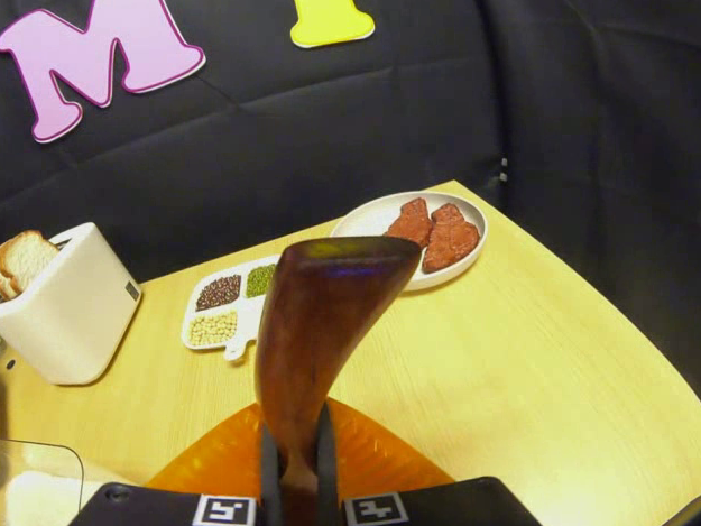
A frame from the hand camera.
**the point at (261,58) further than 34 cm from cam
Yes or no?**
Yes

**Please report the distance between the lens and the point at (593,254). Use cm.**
67.1 cm

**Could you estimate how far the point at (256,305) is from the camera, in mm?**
419 mm

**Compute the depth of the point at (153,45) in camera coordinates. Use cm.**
42.7 cm

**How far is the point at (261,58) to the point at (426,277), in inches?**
19.0 in

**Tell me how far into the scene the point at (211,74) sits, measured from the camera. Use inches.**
19.4 in

